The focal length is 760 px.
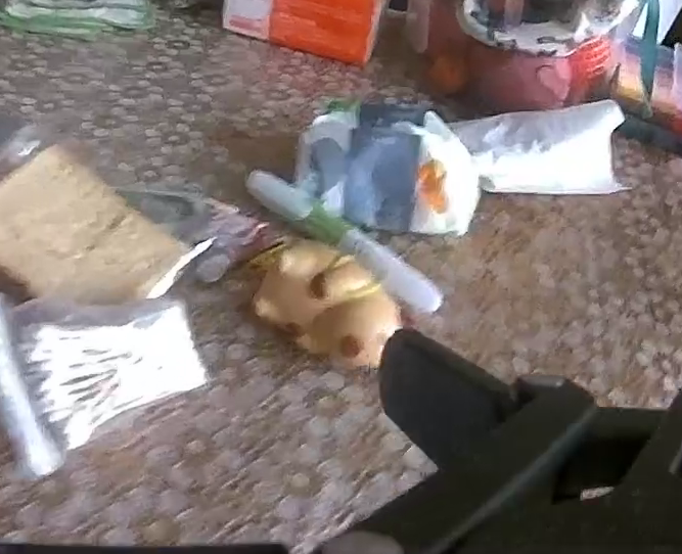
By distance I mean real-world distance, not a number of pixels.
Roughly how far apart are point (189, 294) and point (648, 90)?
1.240 feet

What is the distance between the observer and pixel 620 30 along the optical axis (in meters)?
0.560

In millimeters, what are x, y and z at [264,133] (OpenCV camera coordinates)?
(-54, -102, 533)

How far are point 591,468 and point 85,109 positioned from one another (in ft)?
1.621

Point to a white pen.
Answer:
(348,241)

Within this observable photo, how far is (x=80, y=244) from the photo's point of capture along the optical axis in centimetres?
36.3

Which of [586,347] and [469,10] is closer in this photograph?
[586,347]

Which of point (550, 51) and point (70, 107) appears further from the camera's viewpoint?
point (550, 51)

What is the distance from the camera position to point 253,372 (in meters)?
0.373

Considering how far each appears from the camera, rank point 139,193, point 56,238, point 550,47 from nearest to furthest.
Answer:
point 56,238, point 139,193, point 550,47

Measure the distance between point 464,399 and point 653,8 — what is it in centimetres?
49.8

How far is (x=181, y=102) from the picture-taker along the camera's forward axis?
1.780 ft

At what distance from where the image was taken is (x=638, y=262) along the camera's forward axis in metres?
0.505

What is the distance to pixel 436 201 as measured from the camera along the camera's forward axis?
0.468 metres

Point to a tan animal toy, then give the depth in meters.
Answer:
[327,303], 0.363 meters

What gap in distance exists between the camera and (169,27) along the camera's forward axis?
63.3 cm

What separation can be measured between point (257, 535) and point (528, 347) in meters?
0.193

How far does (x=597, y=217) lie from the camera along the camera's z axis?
53.5 centimetres

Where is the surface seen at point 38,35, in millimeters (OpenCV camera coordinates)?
(-253, -204, 586)
